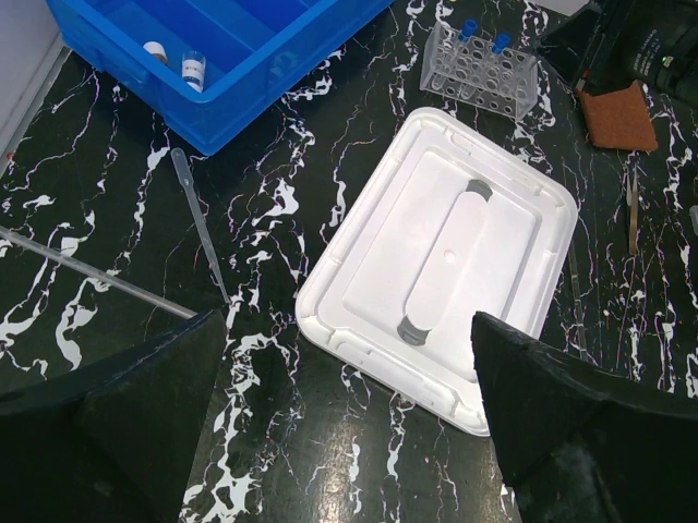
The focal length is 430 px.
Turning the camera which way, left or right, would succeed in moving the blue bin at (236, 46) toward the centre of the frame?
(A) right
(B) left
Answer: (B) left
If a vertical crop line were drawn between the white plastic lid at (456, 231) and the plastic pipette at (178, 155), which side, left or right, should you keep to retain the white plastic lid at (456, 231)?
(A) left
(B) right
Answer: (B) right
Would you need to subtract from the plastic pipette at (178, 155)'s x-coordinate to reach the centre's x?
(A) yes
(B) no
Answer: (B) no
Suppose the image were accidentally flipped top-to-bottom. On which side of centre would the blue bin at (236, 46) then be, left or right?
(A) right
(B) left
Answer: (B) left
